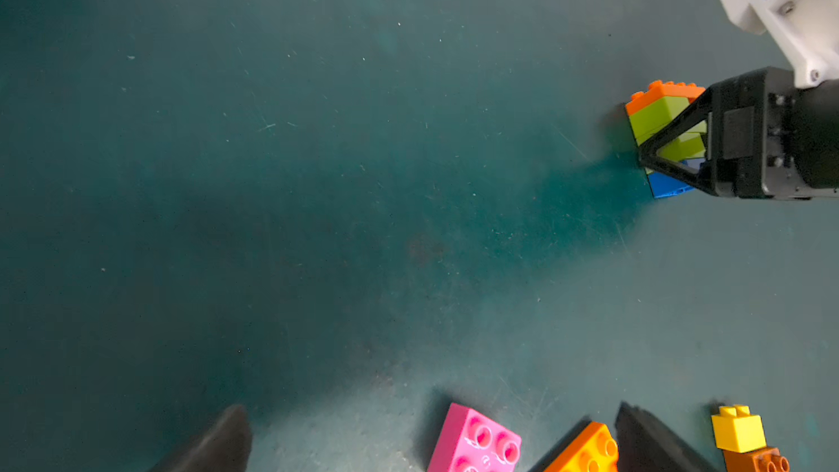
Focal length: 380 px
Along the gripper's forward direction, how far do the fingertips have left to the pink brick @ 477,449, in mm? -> 43 mm
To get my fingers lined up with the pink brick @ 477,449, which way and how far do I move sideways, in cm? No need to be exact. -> right by 2 cm
